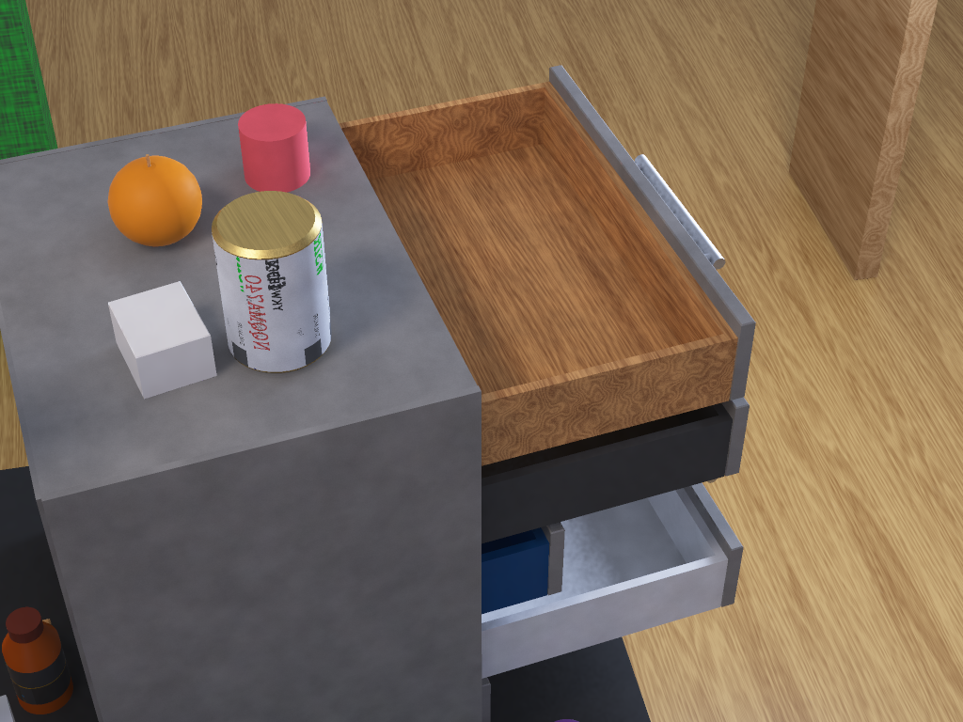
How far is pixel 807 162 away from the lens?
3064mm

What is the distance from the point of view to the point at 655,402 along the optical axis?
46.38 inches

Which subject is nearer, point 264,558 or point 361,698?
point 264,558

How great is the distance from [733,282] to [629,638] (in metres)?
0.862

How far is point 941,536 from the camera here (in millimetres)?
2453

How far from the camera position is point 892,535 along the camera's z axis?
2455 millimetres

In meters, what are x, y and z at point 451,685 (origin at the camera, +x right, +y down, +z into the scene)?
(-0.025, 0.270, 1.302)

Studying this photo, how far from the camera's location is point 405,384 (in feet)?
3.589

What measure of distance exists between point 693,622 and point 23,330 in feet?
4.649

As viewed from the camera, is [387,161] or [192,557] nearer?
[192,557]

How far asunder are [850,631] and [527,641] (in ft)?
3.711

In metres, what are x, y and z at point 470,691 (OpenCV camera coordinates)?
(-0.009, 0.278, 1.317)

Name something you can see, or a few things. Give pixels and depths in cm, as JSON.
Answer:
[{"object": "bottle", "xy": [36, 662], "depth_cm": 136.8}, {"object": "box", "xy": [163, 339], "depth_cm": 106.9}]

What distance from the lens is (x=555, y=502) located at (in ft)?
3.979

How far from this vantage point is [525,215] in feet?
4.515

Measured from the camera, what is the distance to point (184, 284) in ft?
3.855

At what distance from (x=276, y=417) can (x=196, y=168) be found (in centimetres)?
30.7
